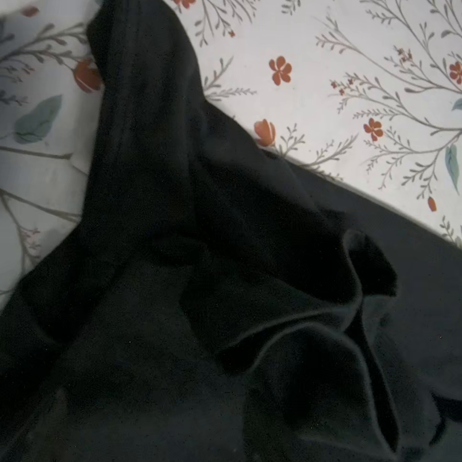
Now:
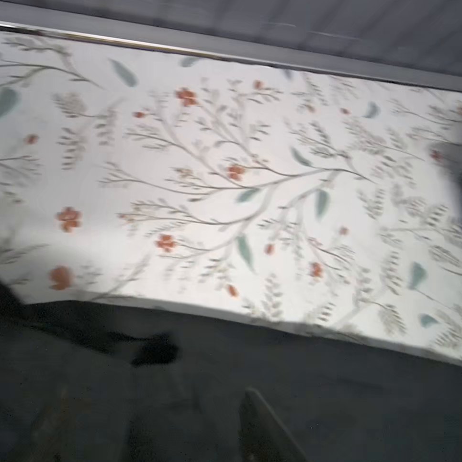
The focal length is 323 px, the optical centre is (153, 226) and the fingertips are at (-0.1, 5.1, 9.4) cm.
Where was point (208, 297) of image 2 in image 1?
[407, 203]
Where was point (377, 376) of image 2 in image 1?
out of view
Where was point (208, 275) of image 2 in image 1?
[411, 179]
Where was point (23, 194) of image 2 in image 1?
[238, 27]
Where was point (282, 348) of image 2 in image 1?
out of view
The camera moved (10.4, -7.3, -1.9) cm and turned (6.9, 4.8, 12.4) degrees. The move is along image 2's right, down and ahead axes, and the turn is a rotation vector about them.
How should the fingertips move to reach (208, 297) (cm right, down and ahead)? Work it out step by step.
In image 1: (407, 203)
Lens distortion: small
Corrected for the turn = (407, 203) rotated by (-6.9, -4.8, -12.4) degrees = (358, 194)
Shift in x = 358 − 208 = 150 px
Pixels from centre = 358 − 153 = 205 px
Depth = (focal length × move right − pixels from centre × move ahead) ÷ shift = (323 × 10.4 − 205 × (-1.9)) ÷ 150 = (3359.2 − (-389.5)) ÷ 150 = 3748.7 ÷ 150 = 25.0 cm
Right of the camera ≈ 4.3 cm
Down from the camera ≈ 5.2 cm
From the fingertips = (right, down, depth) − fingertips = (4.3, 5.2, 25.0) − (-0.1, 5.1, 9.4) = (4.4, 0.1, 15.6) cm
Between the fingers? no
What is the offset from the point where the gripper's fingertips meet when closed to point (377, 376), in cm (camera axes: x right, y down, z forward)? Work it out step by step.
In image 1: out of view, so can't triangulate
Depth ≈ 26.4 cm
Right of the camera ≈ 18.4 cm
Down from the camera ≈ 11.5 cm
From the fingertips = (right, down, depth) − fingertips = (18.4, 11.5, 26.4) − (-0.1, 5.1, 9.4) = (18.5, 6.4, 17.0) cm
Between the fingers? no
